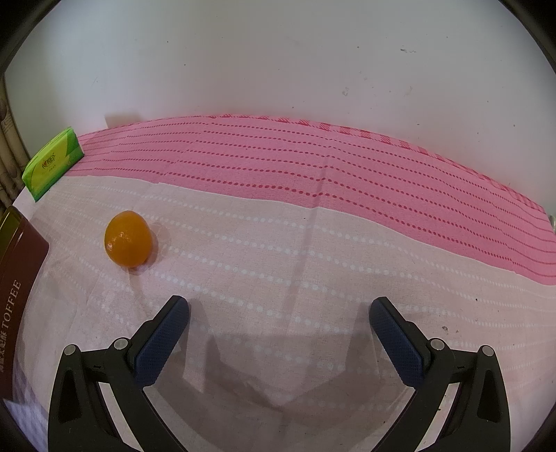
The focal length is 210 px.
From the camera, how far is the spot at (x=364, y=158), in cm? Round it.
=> Roughly 19 centimeters from the viewpoint.
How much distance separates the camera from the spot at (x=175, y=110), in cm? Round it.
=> That's 26 centimeters.
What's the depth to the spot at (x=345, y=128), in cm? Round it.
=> Its depth is about 23 centimeters.
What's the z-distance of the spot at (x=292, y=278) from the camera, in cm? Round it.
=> I'd say 12 centimeters.
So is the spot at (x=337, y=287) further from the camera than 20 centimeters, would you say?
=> No.
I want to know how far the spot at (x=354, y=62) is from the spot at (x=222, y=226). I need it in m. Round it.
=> Best guess: 0.22 meters.
